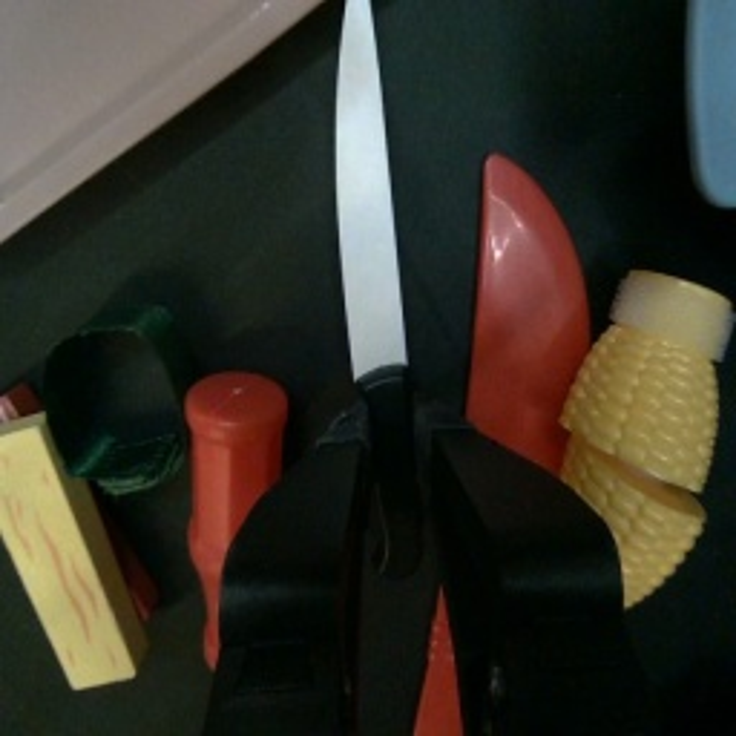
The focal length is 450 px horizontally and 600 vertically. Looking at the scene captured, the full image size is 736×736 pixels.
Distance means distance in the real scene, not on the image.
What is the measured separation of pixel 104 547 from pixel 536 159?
0.156 m

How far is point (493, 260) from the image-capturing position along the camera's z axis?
128 mm

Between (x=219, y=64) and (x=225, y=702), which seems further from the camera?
(x=219, y=64)

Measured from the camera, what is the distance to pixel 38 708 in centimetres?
17.2

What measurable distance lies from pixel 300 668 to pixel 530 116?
116mm

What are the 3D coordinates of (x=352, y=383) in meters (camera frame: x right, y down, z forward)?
(-0.006, 0.004, 0.140)

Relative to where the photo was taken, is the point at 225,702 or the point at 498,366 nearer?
the point at 225,702

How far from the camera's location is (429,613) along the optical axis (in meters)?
0.160

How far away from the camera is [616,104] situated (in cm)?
12.2

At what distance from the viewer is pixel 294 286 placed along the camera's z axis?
0.135 m

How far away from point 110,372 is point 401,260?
92 mm

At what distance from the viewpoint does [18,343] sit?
0.141m

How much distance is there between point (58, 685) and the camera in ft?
0.556

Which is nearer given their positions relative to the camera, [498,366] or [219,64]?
[219,64]

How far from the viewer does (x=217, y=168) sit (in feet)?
0.421

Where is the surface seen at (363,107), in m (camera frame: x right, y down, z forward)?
(-0.002, -0.052, 0.121)

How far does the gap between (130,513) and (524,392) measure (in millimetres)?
133

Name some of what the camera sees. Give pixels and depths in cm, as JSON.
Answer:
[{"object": "knife blade", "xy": [363, 202], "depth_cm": 12.5}, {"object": "black desk", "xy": [173, 288], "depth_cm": 13.6}]
